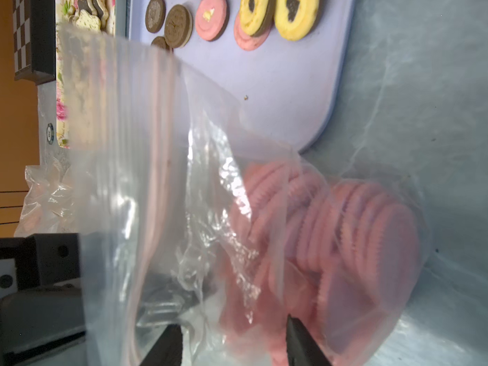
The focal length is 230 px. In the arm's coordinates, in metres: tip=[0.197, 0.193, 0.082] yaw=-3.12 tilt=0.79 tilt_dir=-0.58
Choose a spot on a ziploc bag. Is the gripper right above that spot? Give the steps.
Ziploc bag: pixel (319, 253)
Going straight down, the gripper lands at: (307, 278)
Gap right in the picture: about 0.023 m
Gap up in the picture: about 0.030 m
Picture right, in the arm's axes = (cos(yaw), sin(yaw)) = (cos(-3.12), sin(-3.12)) = (-1.000, -0.022)
Picture up, in the arm's axes = (-sin(yaw), cos(yaw)) = (0.022, -1.000)
Move = gap right * picture right + gap up * picture up = 0.023 * (-1.000, -0.022) + 0.030 * (0.022, -1.000) = (-0.022, -0.031) m
New position = tip + move = (0.197, 0.193) + (-0.022, -0.031) = (0.175, 0.162) m
Length of the move = sqrt((-0.022)^2 + (-0.031)^2) = 0.038 m
Lined up (within 0.02 m)? 0.038 >= 0.02, so no
